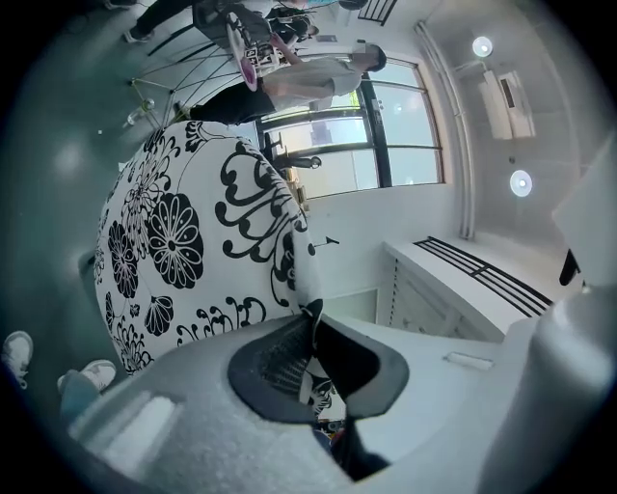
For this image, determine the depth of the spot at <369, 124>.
The z-distance from the camera to the spot at <369, 124> is 2305mm.
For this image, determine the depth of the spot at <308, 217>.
The z-distance from the camera to the spot at <308, 217> is 2721mm.
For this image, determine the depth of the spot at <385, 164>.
The z-distance from the camera to the spot at <385, 164> is 2583mm.
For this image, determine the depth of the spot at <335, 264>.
The z-distance from the camera to the spot at <335, 264> is 3048mm.
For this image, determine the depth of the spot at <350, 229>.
The z-distance from the camera to the spot at <350, 229> is 2828mm.
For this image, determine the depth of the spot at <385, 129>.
The z-distance from the camera to the spot at <385, 129> is 2341mm.
